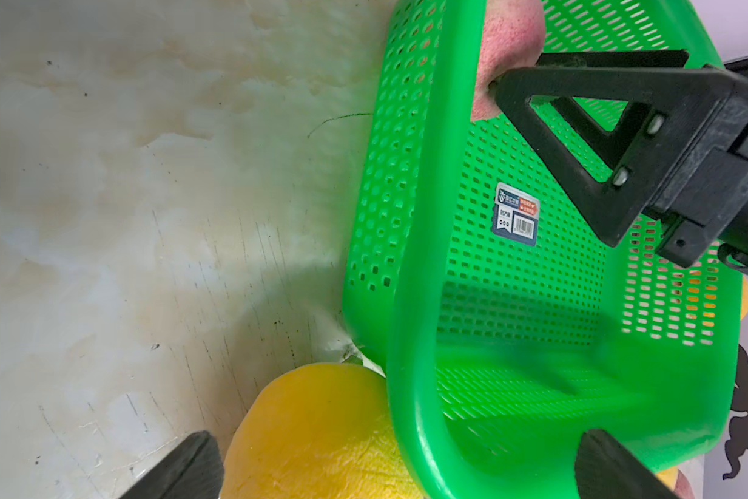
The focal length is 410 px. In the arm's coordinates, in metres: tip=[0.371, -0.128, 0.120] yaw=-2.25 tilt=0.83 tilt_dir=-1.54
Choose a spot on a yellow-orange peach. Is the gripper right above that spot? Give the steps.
Yellow-orange peach: at (317, 481)
Where the gripper would land: (236, 358)
Error right in the picture: about 0.004 m
Error up in the picture: about -0.025 m
Picture right, in the arm's axes = (cos(yaw), sin(yaw)) = (cos(-2.25), sin(-2.25)) = (-0.628, -0.778)
Picture up, in the arm's axes = (-sin(yaw), cos(yaw)) = (0.778, -0.628)
Move = error right * picture right + error up * picture up = 0.004 * (-0.628, -0.778) + (-0.025) * (0.778, -0.628) = (-0.022, 0.013) m
Target = tip + move = (0.371, -0.128) + (-0.022, 0.013) = (0.349, -0.115) m
Distance to move = sqrt((-0.022)^2 + 0.013^2) = 0.026 m
Lined up (within 0.02 m)? 0.026 >= 0.02, so no
